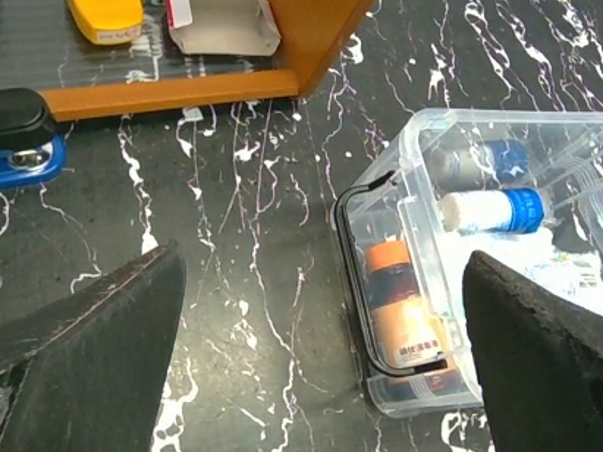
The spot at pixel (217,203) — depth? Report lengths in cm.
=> approx. 39.0 cm
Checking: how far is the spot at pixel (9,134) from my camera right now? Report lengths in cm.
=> approx. 30.4 cm
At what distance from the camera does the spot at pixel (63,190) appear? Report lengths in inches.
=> approx. 14.1 in
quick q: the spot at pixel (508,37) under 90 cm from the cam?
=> yep
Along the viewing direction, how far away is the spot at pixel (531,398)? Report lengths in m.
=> approx. 0.098 m
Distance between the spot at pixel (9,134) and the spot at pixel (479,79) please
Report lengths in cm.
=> approx. 39.6 cm
